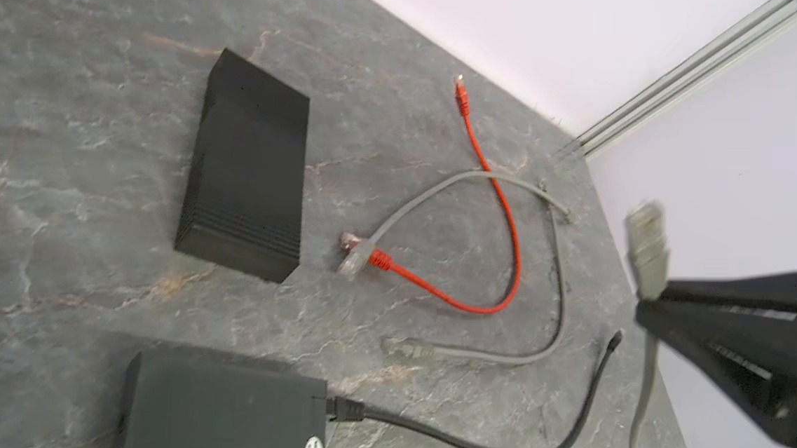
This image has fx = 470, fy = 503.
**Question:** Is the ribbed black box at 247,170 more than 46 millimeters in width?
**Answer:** Yes.

